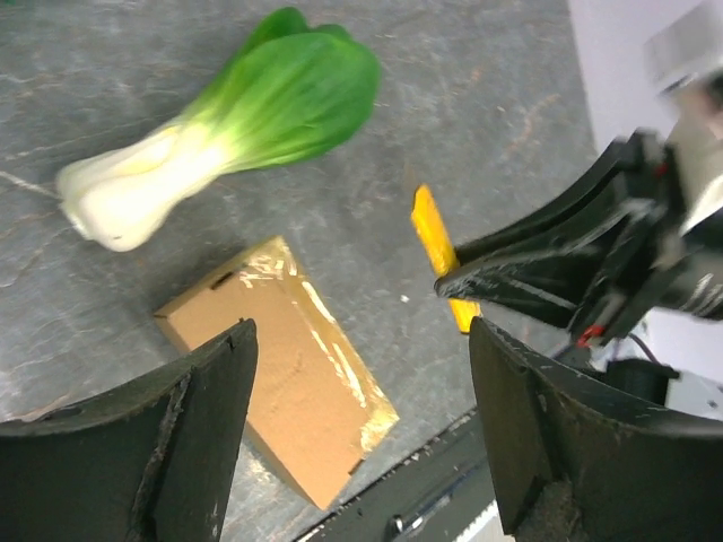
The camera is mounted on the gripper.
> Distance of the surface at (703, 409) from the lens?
16.6 inches
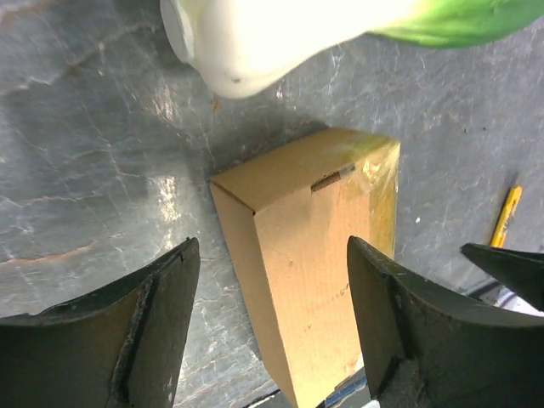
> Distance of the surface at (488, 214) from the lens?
16.8 inches
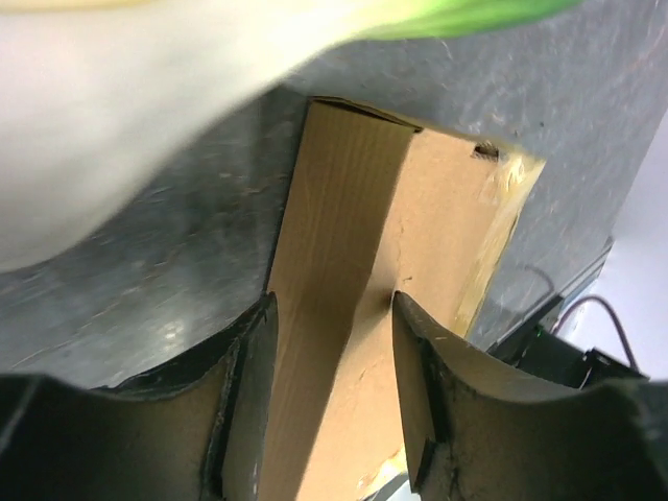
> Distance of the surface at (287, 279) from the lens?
6.1 inches
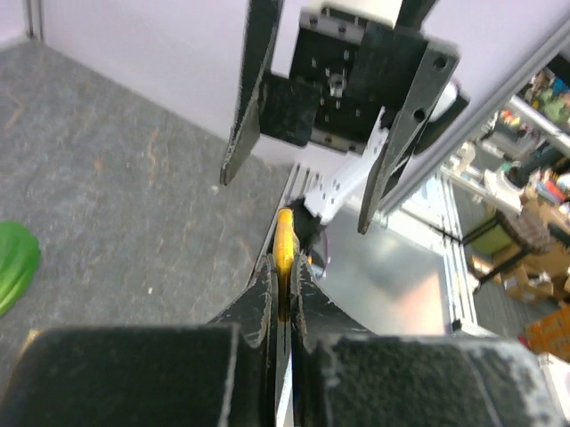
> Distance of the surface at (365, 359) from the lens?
1.4 inches
